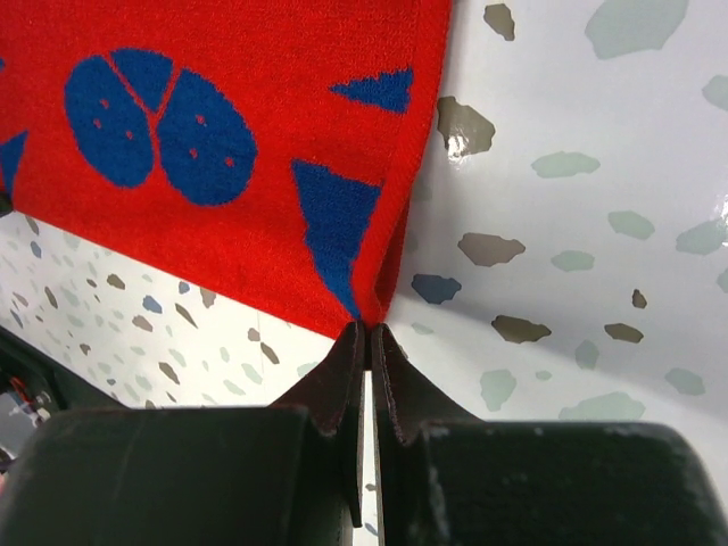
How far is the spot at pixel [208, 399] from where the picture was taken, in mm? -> 292 millimeters
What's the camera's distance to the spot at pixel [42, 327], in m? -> 0.385 meters
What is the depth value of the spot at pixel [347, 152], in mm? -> 146 millimeters
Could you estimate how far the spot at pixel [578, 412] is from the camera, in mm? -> 156 millimeters
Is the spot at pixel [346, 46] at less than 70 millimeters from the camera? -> nope
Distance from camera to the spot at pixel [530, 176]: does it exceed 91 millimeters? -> yep
